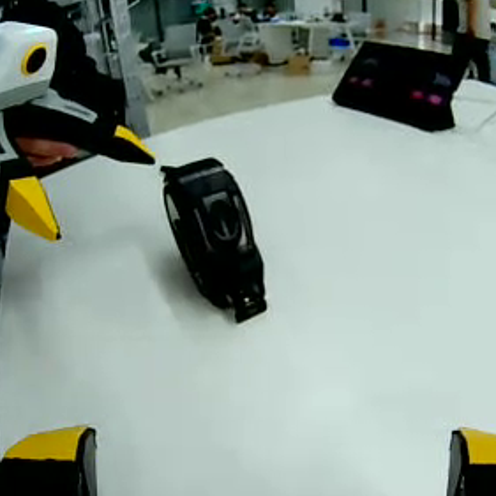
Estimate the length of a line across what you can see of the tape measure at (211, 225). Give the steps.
True span ≈ 11.3 cm
Edges: (190, 163), (243, 320)
Span in the image = √((243 − 190)² + (320 − 163)²) = 166 px
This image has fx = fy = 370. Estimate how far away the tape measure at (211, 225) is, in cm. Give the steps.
Depth = focal length × true span ÷ span in the image = 370 × 11.3 ÷ 166 = 25.2 cm
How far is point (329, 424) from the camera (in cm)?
17.8
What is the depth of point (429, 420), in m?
0.170
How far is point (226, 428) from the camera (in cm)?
18.2
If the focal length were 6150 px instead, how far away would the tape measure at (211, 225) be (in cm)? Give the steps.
Depth = focal length × true span ÷ span in the image = 6150 × 11.3 ÷ 166 = 418.6 cm
